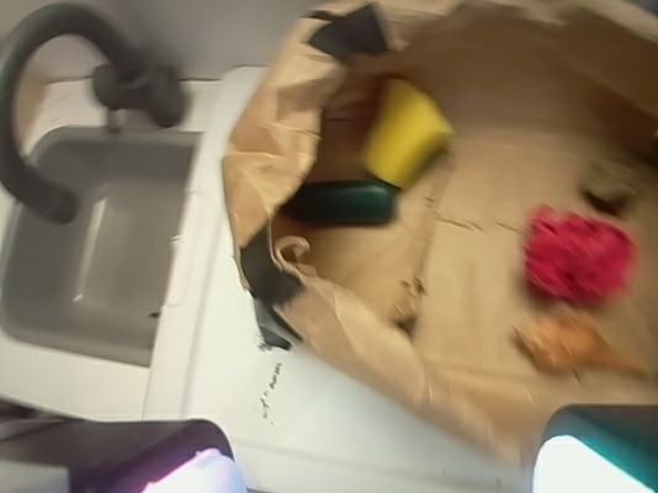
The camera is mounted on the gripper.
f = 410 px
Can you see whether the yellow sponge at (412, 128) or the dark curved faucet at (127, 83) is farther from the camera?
The dark curved faucet sits farther back.

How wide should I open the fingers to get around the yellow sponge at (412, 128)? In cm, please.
3.9cm

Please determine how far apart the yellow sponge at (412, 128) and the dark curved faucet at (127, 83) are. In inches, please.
That's roughly 8.5in.

